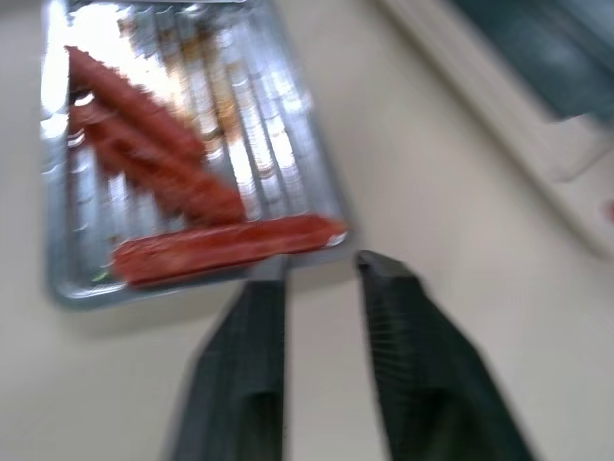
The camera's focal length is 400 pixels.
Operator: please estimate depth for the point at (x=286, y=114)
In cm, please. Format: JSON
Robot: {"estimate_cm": 23.3}
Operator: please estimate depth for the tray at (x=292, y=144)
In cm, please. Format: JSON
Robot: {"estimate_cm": 22.5}
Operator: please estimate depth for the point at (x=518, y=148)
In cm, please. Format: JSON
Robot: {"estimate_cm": 22.5}
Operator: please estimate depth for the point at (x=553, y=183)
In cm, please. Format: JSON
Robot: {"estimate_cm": 21.4}
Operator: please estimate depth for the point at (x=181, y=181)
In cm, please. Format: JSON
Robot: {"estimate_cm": 18.8}
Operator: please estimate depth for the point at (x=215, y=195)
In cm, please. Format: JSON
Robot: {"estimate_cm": 18.8}
